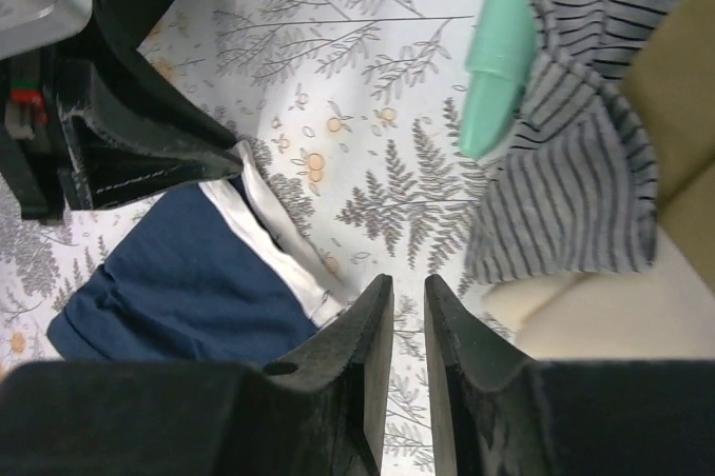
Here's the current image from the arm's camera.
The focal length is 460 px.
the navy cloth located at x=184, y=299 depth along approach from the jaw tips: 0.071 m
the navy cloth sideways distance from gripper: 0.146 m left
